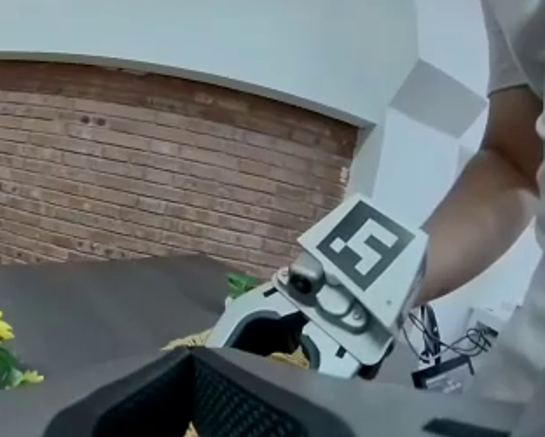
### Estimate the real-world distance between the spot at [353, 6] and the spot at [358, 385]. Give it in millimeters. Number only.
1343

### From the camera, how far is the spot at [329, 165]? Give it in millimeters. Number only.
1173

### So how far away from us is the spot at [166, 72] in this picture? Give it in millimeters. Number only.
856

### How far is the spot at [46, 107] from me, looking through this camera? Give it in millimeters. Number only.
786

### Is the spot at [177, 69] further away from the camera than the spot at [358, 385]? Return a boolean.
true

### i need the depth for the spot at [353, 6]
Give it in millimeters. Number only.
978

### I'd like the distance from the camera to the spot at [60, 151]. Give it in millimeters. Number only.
834

